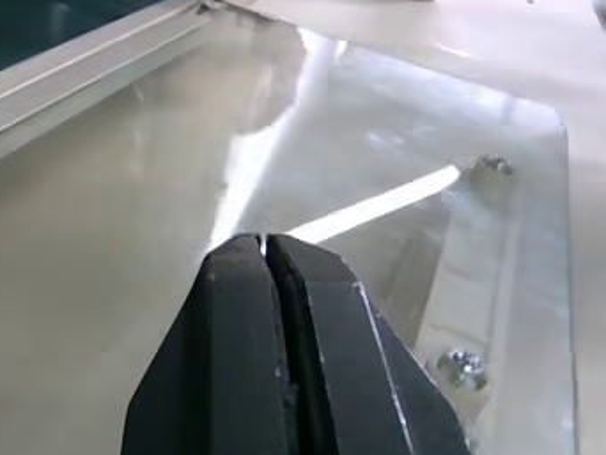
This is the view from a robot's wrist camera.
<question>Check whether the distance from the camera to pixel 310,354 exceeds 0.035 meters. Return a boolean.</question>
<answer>True</answer>
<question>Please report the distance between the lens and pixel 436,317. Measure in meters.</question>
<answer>0.217 meters.</answer>
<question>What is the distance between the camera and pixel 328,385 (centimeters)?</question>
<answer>6.4 centimeters.</answer>
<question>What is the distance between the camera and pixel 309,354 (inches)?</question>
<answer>2.7 inches.</answer>
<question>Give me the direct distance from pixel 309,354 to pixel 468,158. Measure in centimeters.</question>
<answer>25.9 centimeters.</answer>
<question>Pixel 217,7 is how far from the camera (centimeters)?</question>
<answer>35.1 centimeters.</answer>
